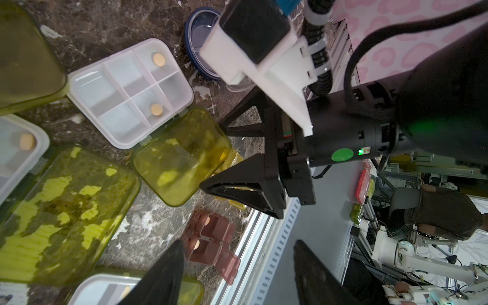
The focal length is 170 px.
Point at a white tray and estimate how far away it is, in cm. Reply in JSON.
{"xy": [116, 88], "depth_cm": 14.7}
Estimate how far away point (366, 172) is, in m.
0.64
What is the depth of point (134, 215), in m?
0.18
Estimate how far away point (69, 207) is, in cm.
14.4
